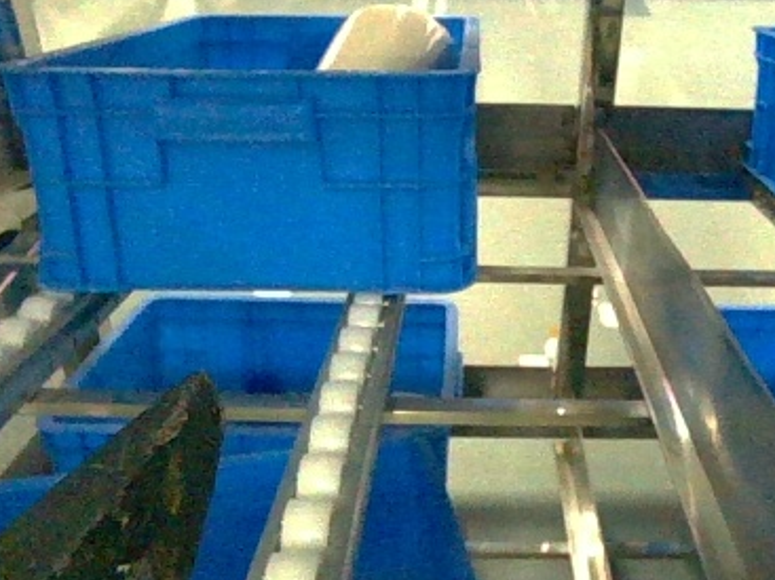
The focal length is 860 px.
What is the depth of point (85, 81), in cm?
56.6
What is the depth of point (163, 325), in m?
1.110
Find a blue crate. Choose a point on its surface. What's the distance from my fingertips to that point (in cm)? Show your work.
Where the fingertips would meet: pixel (578, 403), depth ≈ 10.0 cm
Blue crate: pixel (246, 169), depth ≈ 58.8 cm
Ahead = object depth - fingertip depth = 58.8 - 10.0 = 48.8 cm
Right of the fingertips ≈ -18.7 cm
Down from the fingertips ≈ -5.1 cm
Distance = √(ahead² + right² + down²) = √(48.8² + (-18.7)² + (-5.1)²) = 52.5 cm
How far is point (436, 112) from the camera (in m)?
0.578
